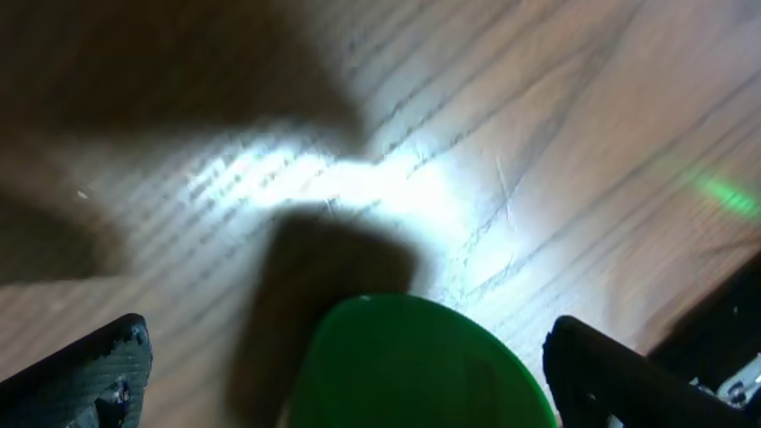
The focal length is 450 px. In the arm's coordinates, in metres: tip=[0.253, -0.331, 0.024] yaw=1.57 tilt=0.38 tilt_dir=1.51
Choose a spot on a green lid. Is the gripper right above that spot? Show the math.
Green lid: at (420, 372)
Spot straight below the gripper: (298, 257)
Offset right in the picture ≈ 0.019 m
Offset up in the picture ≈ -0.014 m
Picture right, in the arm's axes = (cos(yaw), sin(yaw)) = (cos(1.57), sin(1.57)) = (0.001, 1.000)
Picture up, in the arm's axes = (-sin(yaw), cos(yaw)) = (-1.000, 0.001)
Move = offset right × picture right + offset up × picture up = 0.019 × (0.001, 1.000) + (-0.014) × (-1.000, 0.001) = (0.014, 0.019) m
Target = tip + move = (0.253, -0.331) + (0.014, 0.019) = (0.267, -0.312) m
Length of the move = √(0.014² + 0.019²) = 0.024 m
Lined up (within 0.02 m)? 0.024 ≥ 0.02, so no
